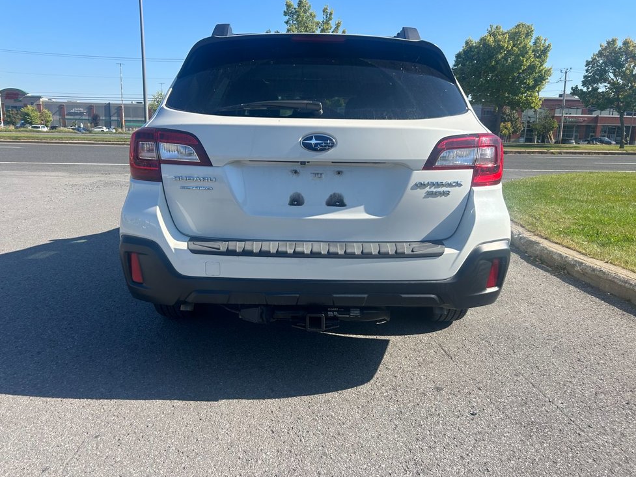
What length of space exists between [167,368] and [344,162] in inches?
62.6

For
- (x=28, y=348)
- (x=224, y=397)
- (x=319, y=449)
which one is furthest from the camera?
(x=28, y=348)

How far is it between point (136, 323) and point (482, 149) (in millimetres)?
2592

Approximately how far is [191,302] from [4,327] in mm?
1761

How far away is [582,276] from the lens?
15.8 feet

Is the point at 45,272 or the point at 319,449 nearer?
the point at 319,449

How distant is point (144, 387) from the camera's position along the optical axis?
109 inches

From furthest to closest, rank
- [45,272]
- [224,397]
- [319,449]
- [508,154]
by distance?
[508,154]
[45,272]
[224,397]
[319,449]

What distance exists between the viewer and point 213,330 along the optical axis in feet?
11.6

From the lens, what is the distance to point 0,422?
2430mm

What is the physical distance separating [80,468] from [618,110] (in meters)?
56.8

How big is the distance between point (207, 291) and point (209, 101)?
1027 millimetres

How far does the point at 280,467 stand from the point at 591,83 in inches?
2231

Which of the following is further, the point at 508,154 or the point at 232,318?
the point at 508,154

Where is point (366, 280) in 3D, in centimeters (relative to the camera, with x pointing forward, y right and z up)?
(247, 24, -20)

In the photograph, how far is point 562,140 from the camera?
79170mm

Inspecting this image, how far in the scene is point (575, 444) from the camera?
237cm

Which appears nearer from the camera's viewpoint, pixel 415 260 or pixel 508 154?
pixel 415 260

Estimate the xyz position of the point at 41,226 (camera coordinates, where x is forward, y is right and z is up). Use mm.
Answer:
(6740, -3678, 165)

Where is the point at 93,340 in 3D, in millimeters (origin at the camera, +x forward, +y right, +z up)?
(3330, -1471, -669)

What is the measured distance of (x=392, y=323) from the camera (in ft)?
12.0

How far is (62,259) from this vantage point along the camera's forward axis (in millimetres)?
5231

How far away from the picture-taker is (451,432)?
8.02ft
